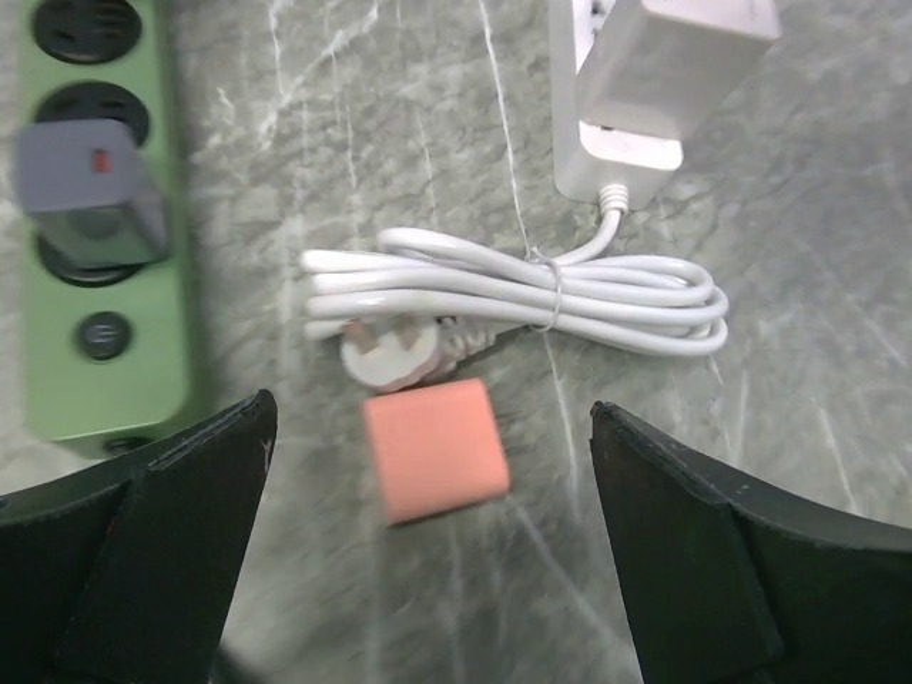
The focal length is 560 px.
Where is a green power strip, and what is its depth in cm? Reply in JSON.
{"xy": [90, 406], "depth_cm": 16.4}
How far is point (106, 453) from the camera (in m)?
0.179
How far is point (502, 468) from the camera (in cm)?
18.6
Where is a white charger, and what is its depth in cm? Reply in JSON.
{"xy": [663, 63], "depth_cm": 20.7}
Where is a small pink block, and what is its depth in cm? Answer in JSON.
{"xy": [435, 441], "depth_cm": 18.3}
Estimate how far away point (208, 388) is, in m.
0.198
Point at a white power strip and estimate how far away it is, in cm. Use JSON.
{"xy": [596, 157], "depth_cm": 23.5}
